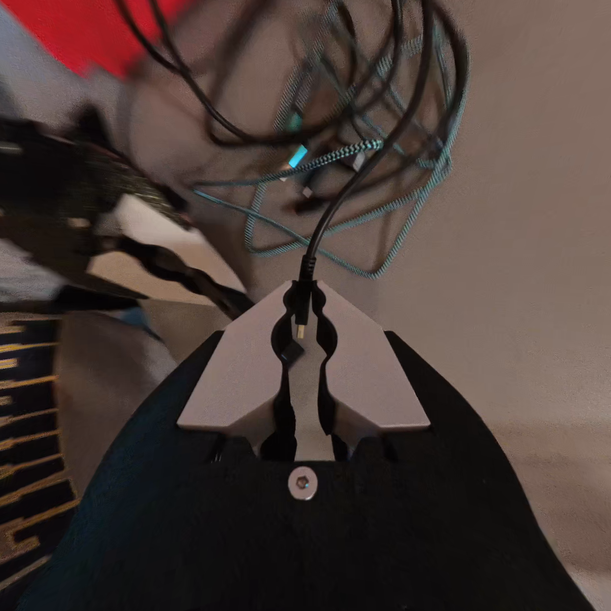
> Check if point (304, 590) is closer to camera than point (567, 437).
yes
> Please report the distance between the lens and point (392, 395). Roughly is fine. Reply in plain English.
The depth is 0.07 m.
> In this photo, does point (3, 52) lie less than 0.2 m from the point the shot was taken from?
no
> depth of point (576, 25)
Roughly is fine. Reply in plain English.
The depth is 0.16 m.
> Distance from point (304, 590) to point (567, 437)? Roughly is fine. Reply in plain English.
Estimated: 0.23 m.
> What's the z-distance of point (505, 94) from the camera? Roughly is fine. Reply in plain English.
0.17 m from the camera.
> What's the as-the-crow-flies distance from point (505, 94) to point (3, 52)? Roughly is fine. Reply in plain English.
0.52 m or so.
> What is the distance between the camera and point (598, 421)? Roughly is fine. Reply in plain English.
It's roughly 0.17 m from the lens.
